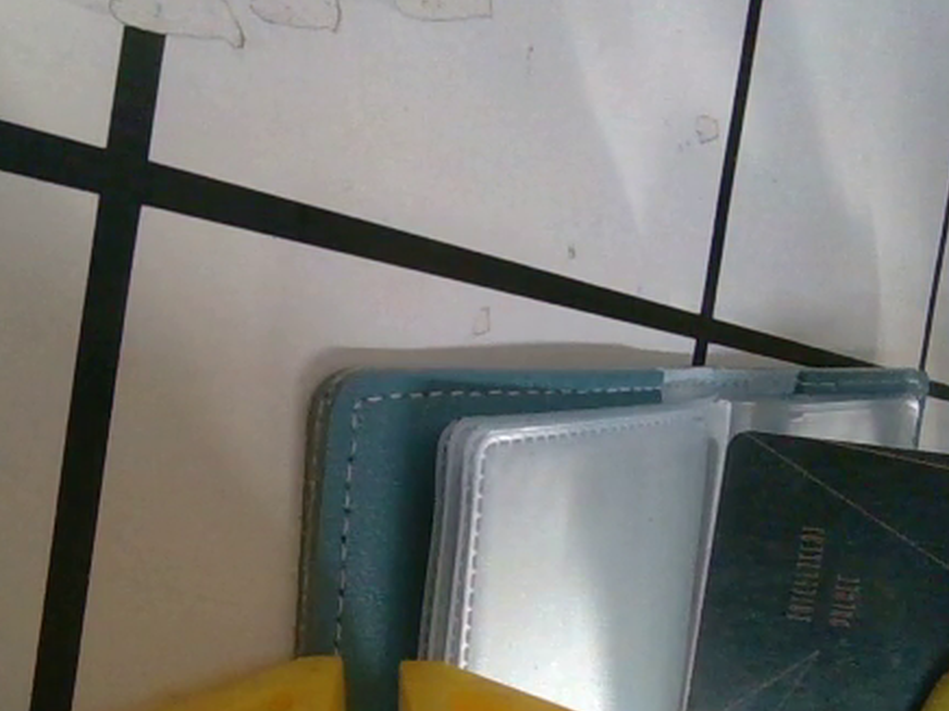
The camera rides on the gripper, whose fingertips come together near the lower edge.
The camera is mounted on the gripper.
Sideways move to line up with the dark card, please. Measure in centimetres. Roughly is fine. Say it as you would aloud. right by eight centimetres
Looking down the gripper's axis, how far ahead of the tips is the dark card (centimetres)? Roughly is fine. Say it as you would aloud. three centimetres
